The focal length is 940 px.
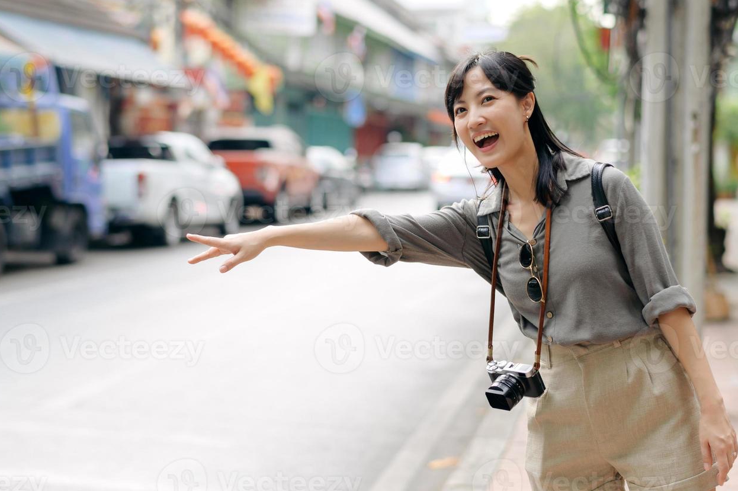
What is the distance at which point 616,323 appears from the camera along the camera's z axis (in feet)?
7.20

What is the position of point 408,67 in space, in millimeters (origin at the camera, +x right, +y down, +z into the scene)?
(1997, -8873, 46821)

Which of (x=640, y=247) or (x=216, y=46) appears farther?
(x=216, y=46)

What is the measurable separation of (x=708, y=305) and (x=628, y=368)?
268 inches

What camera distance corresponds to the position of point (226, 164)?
1862 centimetres

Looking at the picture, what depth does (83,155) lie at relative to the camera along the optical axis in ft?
41.9

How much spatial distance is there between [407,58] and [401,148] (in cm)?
1499

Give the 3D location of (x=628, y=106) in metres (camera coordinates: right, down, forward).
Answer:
(3.21, -1.72, 11.58)

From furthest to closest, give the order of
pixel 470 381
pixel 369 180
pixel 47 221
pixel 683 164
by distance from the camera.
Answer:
pixel 369 180
pixel 47 221
pixel 470 381
pixel 683 164

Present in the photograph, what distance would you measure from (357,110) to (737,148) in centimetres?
1317

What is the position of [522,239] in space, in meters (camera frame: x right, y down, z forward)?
(0.38, -0.01, 2.31)

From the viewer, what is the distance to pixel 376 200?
26.4 meters

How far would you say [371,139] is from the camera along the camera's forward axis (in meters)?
42.5

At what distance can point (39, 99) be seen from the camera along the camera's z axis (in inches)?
497

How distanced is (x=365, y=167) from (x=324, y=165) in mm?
8363

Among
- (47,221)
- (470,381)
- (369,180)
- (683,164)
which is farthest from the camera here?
(369,180)

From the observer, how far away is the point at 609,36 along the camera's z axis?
11.3 meters

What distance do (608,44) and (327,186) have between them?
11.1m

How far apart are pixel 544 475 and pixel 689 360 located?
18.2 inches

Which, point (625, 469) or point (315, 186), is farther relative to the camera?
point (315, 186)

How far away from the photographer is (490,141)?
7.51ft

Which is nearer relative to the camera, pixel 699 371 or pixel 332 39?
pixel 699 371

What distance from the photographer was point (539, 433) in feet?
7.76
